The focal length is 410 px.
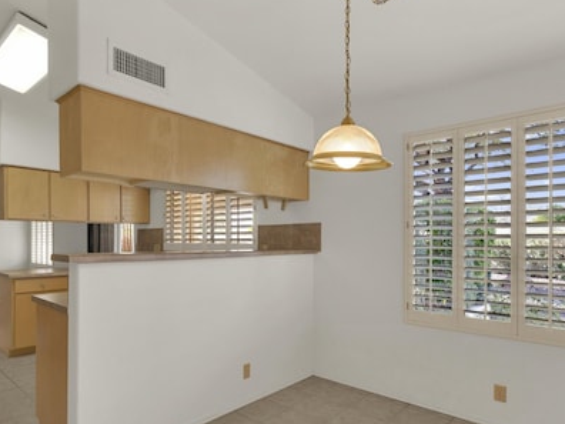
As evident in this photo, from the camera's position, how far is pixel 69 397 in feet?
7.15

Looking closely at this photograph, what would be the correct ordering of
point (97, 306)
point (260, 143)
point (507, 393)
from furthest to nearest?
point (260, 143), point (507, 393), point (97, 306)

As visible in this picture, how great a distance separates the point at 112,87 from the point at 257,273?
5.73ft

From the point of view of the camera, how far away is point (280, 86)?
3.54 metres

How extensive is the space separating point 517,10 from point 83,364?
3.10 meters

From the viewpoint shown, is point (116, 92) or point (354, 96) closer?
point (116, 92)

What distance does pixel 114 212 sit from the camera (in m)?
5.43

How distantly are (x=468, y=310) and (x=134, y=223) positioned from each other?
432 centimetres

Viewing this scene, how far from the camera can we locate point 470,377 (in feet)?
9.80

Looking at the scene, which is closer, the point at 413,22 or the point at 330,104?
the point at 413,22

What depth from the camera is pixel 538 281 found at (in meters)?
2.73

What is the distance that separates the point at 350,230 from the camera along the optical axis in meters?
3.65

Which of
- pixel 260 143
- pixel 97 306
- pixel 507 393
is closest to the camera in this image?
pixel 97 306

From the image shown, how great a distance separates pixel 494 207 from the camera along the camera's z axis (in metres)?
2.90

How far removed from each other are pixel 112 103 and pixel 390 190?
7.17ft

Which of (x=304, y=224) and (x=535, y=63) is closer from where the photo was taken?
(x=535, y=63)

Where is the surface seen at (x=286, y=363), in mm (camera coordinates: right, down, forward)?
(25, 1355, 3586)

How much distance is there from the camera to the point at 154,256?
2551 millimetres

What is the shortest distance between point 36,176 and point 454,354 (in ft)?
16.0

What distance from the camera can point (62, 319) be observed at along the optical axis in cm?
236

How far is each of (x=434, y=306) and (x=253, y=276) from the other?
1412mm

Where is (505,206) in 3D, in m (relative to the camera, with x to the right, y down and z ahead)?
(1.49, -0.03, 2.86)

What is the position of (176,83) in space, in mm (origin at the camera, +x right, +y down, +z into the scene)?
(-708, -840, 2730)
